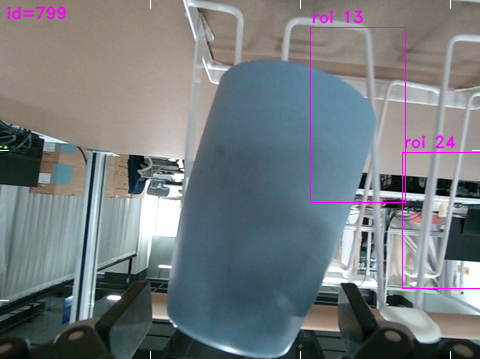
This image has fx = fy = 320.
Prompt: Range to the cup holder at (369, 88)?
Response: Around 0.200 meters

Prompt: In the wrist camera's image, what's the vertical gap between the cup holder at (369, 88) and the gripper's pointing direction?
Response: Up 0.117 meters

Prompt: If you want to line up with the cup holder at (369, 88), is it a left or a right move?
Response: Right

